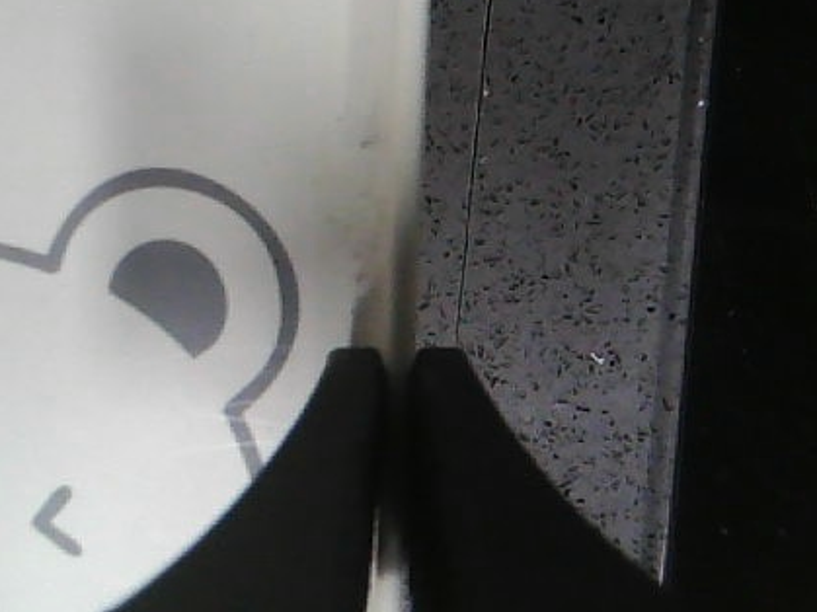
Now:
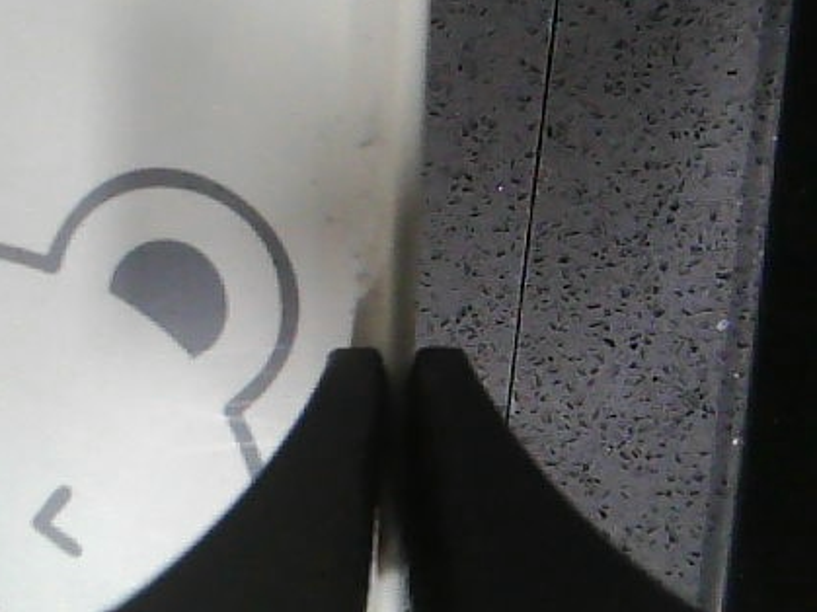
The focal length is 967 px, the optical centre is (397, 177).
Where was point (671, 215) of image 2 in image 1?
out of view
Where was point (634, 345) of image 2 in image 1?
[601, 22]
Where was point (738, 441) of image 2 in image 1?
[702, 104]
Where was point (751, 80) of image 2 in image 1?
out of view
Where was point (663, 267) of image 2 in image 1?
out of view
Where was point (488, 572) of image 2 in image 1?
on the gripper
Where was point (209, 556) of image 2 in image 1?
on the gripper
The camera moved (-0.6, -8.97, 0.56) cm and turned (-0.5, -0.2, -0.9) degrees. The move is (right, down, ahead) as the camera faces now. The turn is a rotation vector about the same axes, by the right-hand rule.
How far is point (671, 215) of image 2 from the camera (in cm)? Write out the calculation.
Match in image 1: out of view, so can't triangulate
Estimated depth ≈ 26.1 cm
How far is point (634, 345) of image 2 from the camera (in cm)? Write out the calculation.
Match in image 1: (601, 22)
Lens distortion: small
Without the rotation = (601, 22) rotated by (0.5, 0.2, 0.9) degrees = (607, 16)
Shift in y = 16 − 345 = -329 px
Pixels from centre = 16 − 177 = -161 px
Depth = (focal length × move down − pixels from centre × move ahead) ÷ shift = (967 × (-8.97) − (-161) × 0.56) ÷ (-329) = (-8673.99 − (-90.16)) ÷ (-329) = -8583.83 ÷ (-329) = 26.1 cm
